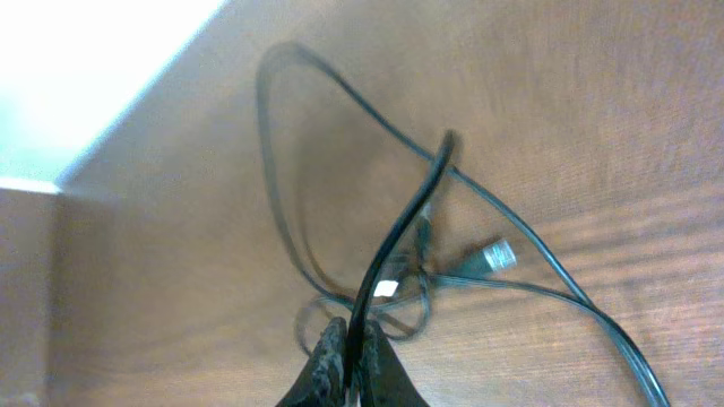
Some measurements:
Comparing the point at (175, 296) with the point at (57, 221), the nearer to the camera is the point at (175, 296).
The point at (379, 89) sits two hundred eighty-one millimetres from the camera.
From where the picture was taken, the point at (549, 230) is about one hundred ninety-six millimetres away.
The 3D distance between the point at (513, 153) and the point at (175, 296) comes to three hundred ninety-nine millimetres.
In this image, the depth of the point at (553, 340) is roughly one hundred eighty-eight millimetres.
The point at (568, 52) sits two hundred one millimetres from the camera.
